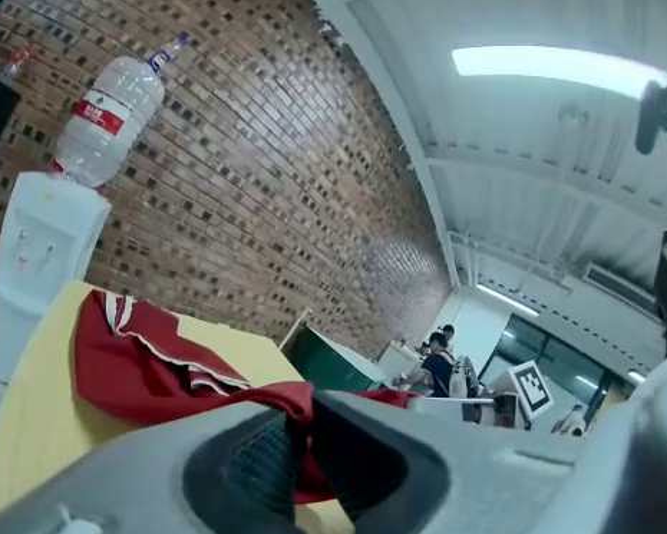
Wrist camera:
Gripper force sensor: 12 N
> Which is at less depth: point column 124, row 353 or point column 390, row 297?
point column 124, row 353
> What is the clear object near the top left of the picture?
A large plastic water bottle
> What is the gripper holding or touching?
A red cloth with white trim
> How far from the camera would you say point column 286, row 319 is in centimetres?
164.1
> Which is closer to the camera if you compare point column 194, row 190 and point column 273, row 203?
point column 194, row 190
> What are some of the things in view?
Red cloth, water dispenser, large bottle, brick wall, people
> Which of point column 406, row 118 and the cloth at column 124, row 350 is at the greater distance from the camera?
point column 406, row 118
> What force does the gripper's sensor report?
The gripper's force sensor reads 12 N.
